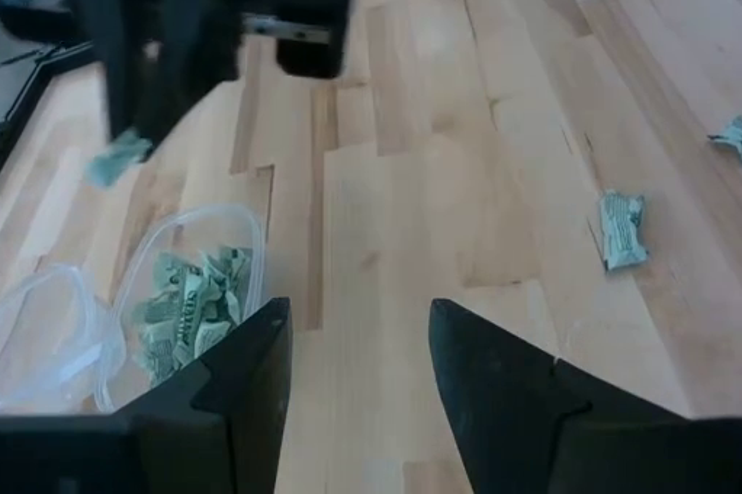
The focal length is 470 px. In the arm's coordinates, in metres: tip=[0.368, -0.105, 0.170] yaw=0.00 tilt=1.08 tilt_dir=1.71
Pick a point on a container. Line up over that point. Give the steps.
Container: pixel (42, 333)
Where the gripper would land: (428, 484)
Offset right in the image: about -0.287 m
Offset up in the image: about 0.129 m
Image right, in the arm's axes = (cos(yaw), sin(yaw)) = (cos(0.00), sin(0.00)) = (1.000, 0.000)
Image up, in the arm's axes = (-sin(yaw), cos(yaw)) = (0.000, 1.000)
Move = offset right * image right + offset up * image up = -0.287 * (1.000, 0.000) + 0.129 * (0.000, 1.000) = (-0.287, 0.129) m
New position = tip + move = (0.368, -0.105) + (-0.287, 0.129) = (0.081, 0.024) m
Distance to move = sqrt((-0.287)^2 + 0.129^2) = 0.315 m
Lined up already (within 0.02 m)? 0.315 >= 0.02, so no
